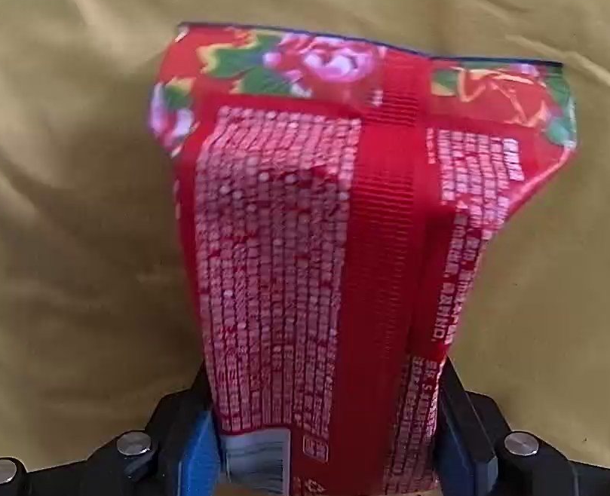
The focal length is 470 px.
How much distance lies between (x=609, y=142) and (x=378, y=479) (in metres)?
0.090

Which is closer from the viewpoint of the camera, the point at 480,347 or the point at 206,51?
the point at 206,51

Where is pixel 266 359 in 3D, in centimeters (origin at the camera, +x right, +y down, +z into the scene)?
(-0.7, 1.9, 7.9)

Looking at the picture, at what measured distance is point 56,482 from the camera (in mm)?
68

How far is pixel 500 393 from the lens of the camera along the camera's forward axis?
0.345 ft

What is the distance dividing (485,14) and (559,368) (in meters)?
0.086

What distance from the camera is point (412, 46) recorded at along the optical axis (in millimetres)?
84

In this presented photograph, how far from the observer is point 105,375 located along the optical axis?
0.110 meters

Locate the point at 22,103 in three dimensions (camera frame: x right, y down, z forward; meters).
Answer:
(-0.067, -0.033, 0.091)

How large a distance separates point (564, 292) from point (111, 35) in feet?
0.385

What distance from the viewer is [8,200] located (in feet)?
0.322

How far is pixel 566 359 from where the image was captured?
0.101m

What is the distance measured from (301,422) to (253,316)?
2.6cm

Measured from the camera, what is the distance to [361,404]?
0.082 metres

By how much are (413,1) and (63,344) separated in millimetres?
116

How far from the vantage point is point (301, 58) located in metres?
0.071

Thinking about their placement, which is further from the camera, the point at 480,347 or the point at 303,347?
the point at 480,347

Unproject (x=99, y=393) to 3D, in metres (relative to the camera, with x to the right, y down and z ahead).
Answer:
(-0.056, 0.039, 0.112)

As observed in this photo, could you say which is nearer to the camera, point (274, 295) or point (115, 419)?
point (274, 295)

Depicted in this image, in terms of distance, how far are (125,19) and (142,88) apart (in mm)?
16

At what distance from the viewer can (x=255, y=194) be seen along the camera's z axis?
0.215 ft
